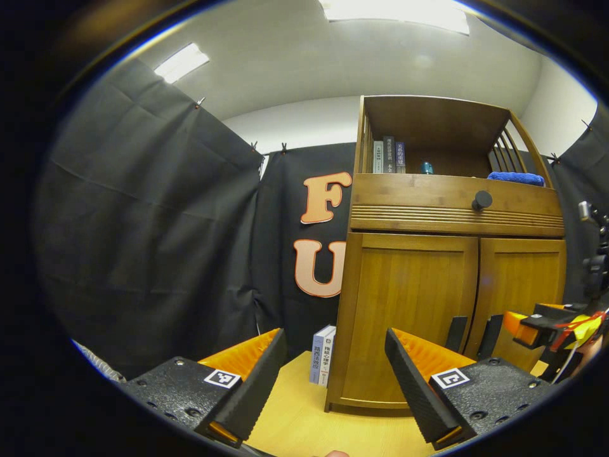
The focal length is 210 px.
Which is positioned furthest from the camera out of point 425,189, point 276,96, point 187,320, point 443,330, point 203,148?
point 276,96

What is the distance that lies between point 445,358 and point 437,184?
1.246 feet

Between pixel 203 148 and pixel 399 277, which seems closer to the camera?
pixel 399 277

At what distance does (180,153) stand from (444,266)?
1029 mm

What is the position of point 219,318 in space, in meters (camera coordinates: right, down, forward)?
(-0.404, 0.456, 0.787)

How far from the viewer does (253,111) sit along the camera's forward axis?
7.338 feet

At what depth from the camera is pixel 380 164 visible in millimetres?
576

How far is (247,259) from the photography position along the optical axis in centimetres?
97.8

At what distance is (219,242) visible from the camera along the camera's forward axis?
2.922 ft

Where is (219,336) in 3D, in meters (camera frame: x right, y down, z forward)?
(-0.409, 0.542, 0.749)

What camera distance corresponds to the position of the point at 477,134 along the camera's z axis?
500 mm

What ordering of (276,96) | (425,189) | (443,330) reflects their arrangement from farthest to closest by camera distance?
(276,96)
(425,189)
(443,330)

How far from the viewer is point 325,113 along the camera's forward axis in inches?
65.34

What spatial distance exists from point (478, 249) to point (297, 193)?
87.7 centimetres

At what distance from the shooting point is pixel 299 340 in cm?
85.4

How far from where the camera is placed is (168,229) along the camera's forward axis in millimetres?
679

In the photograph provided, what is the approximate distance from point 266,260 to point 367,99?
91.3 cm

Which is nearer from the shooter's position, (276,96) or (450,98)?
(450,98)

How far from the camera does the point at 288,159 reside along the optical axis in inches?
45.52

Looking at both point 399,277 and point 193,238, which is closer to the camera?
point 399,277

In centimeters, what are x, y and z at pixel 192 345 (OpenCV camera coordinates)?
(-50.3, 54.4, 62.7)

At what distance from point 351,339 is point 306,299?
569 mm

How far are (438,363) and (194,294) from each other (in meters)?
0.88
